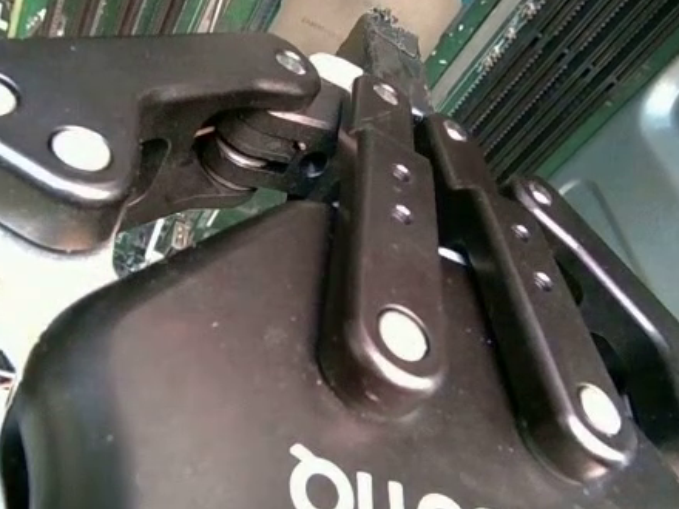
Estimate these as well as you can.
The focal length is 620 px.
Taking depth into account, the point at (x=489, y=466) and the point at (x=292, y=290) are 28 millimeters apart.
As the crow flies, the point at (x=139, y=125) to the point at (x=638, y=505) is 74 millimeters.
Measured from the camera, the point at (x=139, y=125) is 76 millimeters away.
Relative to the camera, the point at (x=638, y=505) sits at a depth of 70 millimeters.
